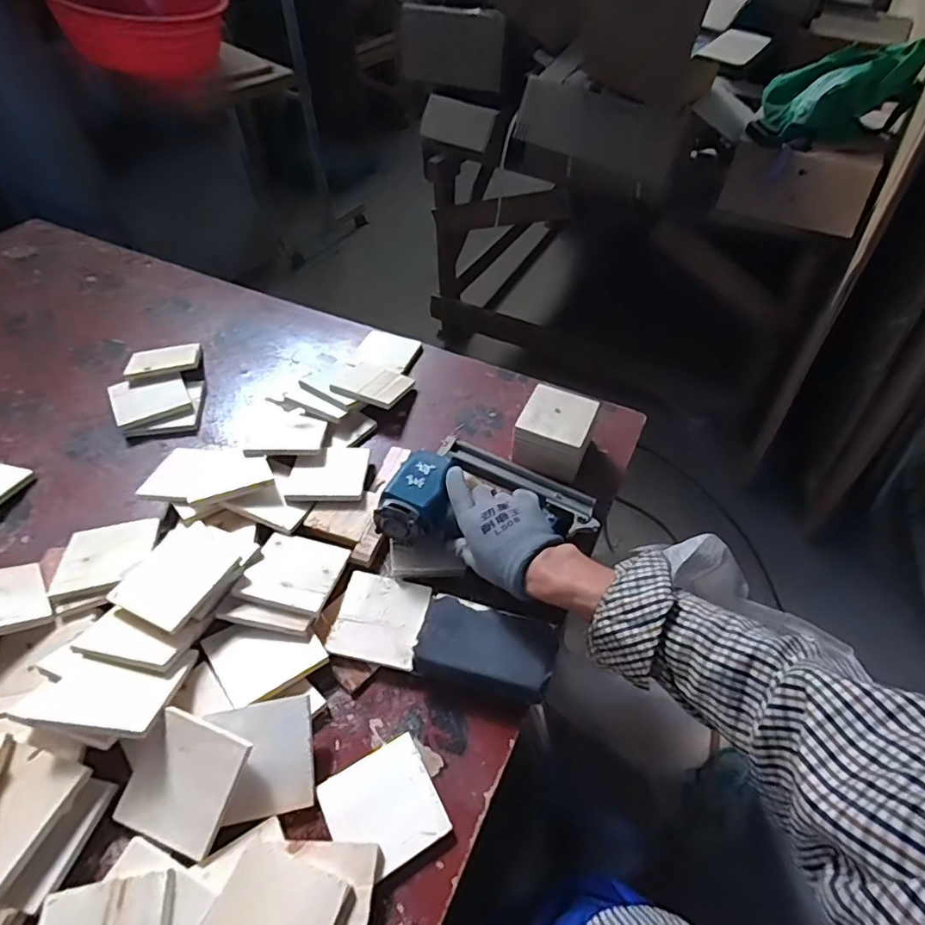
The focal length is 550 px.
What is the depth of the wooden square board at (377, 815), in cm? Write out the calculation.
Edges: (332, 839), (431, 779)
True span ≈ 10.2 cm
Span in the image = √((431 - 332)² + (839 - 779)²) = 116 px
Depth = focal length × true span / span in the image = 550 × 10.2 / 116 = 48.4 cm
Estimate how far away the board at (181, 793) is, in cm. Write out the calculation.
Edges: (202, 719), (149, 839)
True span ≈ 11.1 cm
Span in the image = √((202 - 149)² + (839 - 719)²) = 131 px
Depth = focal length × true span / span in the image = 550 × 11.1 / 131 = 46.6 cm
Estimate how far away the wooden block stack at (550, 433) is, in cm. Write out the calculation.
Edges: (568, 391), (537, 473)
True span ≈ 11.8 cm
Span in the image = √((568 - 537)² + (473 - 391)²) = 88 px
Depth = focal length × true span / span in the image = 550 × 11.8 / 88 = 73.8 cm
